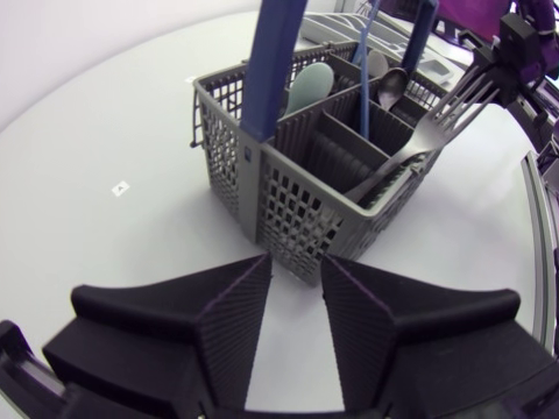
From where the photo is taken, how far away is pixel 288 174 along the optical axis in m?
0.143

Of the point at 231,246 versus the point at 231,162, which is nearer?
the point at 231,162

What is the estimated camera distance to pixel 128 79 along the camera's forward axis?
1.215ft

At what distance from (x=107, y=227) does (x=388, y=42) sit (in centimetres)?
80.4

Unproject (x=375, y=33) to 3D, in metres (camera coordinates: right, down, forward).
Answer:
(0.285, -0.529, 0.627)

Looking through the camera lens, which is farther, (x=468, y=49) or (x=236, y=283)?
(x=468, y=49)

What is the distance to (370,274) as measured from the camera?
71 millimetres

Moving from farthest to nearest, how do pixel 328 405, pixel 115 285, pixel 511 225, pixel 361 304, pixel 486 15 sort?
pixel 486 15 > pixel 511 225 > pixel 115 285 > pixel 328 405 > pixel 361 304

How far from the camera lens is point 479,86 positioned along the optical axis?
0.211m

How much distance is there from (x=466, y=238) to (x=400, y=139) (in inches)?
6.41

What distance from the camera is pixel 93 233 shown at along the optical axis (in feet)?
0.699

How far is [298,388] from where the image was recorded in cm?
16.6

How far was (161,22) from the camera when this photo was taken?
0.492 m

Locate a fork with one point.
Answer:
(445,116)

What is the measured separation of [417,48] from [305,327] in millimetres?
282

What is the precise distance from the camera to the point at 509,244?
0.259 m

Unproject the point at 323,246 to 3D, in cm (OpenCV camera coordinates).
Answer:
(2.6, 2.2, 15.6)

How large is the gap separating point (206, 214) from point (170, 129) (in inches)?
5.55
